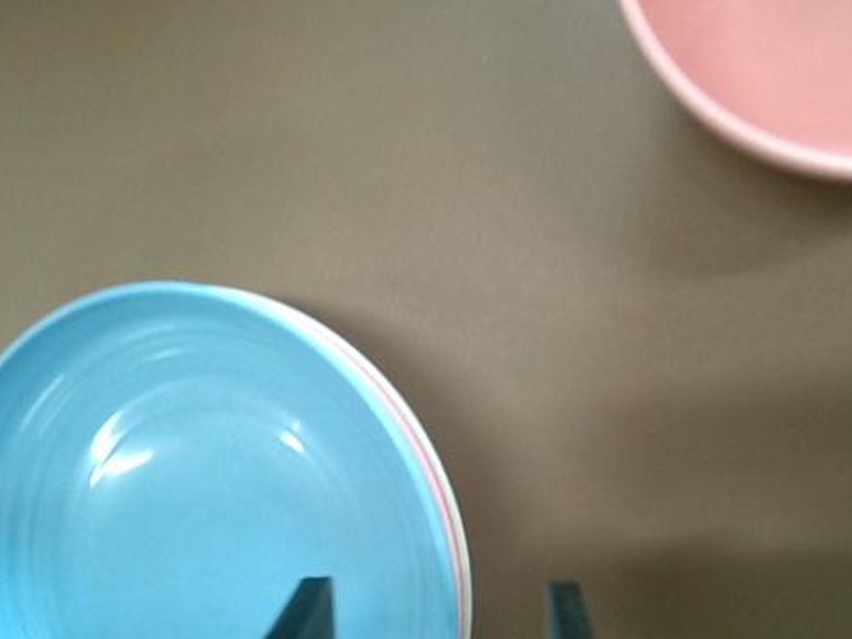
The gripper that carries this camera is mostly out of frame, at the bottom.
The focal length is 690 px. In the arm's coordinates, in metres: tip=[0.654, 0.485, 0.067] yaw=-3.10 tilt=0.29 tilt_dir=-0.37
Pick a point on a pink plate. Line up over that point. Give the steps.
Pink plate: pixel (443, 505)
Where the gripper would land: (507, 546)
Gap right in the image ~ -0.012 m
Gap up in the image ~ 0.019 m
Image right, in the arm's axes = (cos(yaw), sin(yaw)) = (cos(-3.10), sin(-3.10)) = (-0.999, -0.042)
Image up, in the arm's axes = (-sin(yaw), cos(yaw)) = (0.042, -0.999)
Move = gap right * image right + gap up * image up = -0.012 * (-0.999, -0.042) + 0.019 * (0.042, -0.999) = (0.013, -0.018) m
New position = tip + move = (0.654, 0.485) + (0.013, -0.018) = (0.667, 0.467) m
Length of the move = sqrt(0.013**2 + (-0.018)**2) = 0.022 m
Lined up already (within 0.02 m)? 0.022 >= 0.02, so no
